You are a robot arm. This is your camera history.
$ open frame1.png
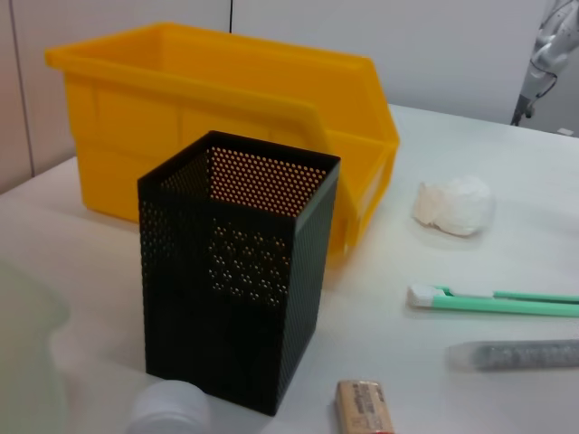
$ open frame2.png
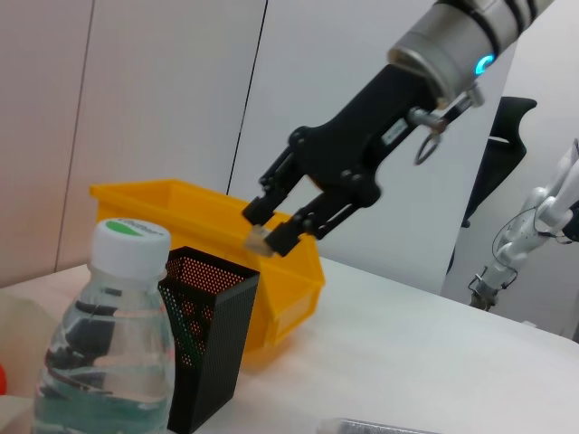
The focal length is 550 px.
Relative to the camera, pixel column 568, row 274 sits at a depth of 229.8 cm.
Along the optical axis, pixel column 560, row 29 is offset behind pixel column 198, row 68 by 149.9 cm.
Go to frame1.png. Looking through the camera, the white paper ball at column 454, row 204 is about 42.0 cm away.
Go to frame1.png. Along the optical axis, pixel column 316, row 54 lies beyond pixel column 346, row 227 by 9.2 cm.
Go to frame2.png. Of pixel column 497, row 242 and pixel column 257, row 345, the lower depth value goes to pixel column 257, row 345.
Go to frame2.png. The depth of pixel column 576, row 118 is 230.7 cm.
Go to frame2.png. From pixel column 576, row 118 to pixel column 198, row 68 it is 204.3 cm.
